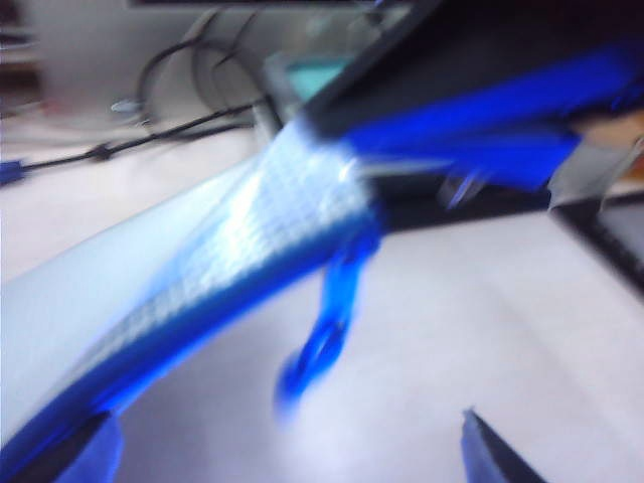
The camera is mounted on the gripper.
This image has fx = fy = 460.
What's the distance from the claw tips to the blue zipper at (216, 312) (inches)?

about 1.1 inches

